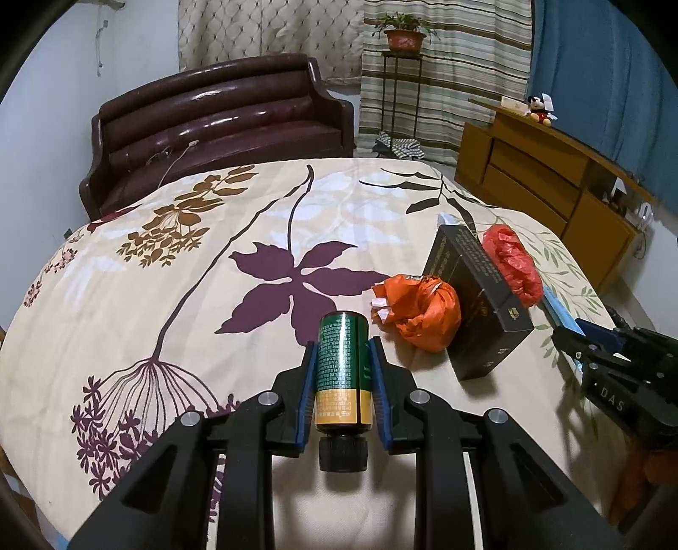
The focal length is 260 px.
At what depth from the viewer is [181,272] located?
7.96 inches

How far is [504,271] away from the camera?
167 mm

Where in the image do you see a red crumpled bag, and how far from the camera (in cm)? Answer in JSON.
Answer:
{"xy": [511, 258], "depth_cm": 16.4}

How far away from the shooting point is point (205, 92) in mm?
1329

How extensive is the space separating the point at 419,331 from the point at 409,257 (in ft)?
0.33

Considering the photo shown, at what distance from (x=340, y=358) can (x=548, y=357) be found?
0.17m

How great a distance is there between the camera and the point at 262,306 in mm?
178

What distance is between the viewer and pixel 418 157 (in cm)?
174.1

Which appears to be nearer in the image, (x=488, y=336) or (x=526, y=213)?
(x=488, y=336)

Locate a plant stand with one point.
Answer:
(405, 55)

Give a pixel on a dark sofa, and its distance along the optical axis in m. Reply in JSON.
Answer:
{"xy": [220, 123], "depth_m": 1.448}

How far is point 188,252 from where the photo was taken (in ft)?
0.73

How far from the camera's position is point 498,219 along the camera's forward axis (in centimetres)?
27.3

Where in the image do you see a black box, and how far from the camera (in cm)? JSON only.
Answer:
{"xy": [475, 296], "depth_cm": 12.7}

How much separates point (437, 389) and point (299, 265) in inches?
5.41

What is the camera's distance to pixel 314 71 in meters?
1.59

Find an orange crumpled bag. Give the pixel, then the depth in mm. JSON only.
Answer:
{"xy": [420, 313], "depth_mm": 141}

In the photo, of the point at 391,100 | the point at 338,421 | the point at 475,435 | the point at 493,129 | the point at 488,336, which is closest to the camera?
the point at 475,435

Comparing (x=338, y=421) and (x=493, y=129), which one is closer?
(x=338, y=421)

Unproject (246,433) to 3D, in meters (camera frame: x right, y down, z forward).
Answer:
(-0.027, 0.041, 0.060)

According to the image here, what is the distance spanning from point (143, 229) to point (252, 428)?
1.056 feet

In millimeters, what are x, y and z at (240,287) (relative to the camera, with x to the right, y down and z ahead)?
(-80, 2, 191)
